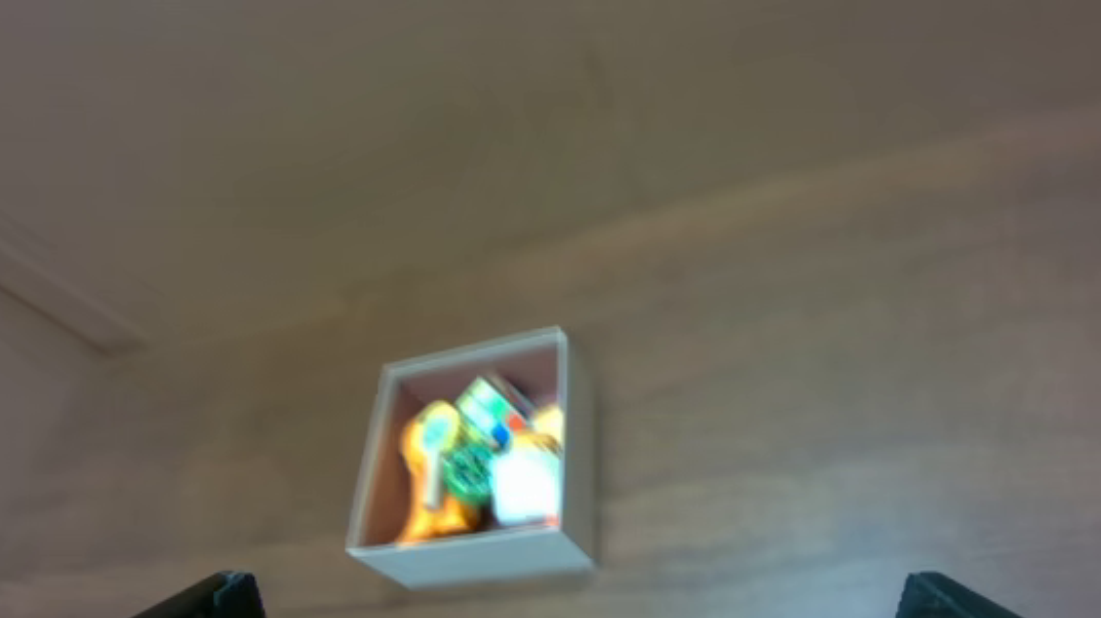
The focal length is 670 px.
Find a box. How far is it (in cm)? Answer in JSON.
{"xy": [530, 358], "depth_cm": 63.8}
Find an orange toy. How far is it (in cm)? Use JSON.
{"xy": [440, 516], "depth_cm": 58.6}
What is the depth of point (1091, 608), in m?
0.427
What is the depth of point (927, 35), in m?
0.622
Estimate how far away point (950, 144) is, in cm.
68.7
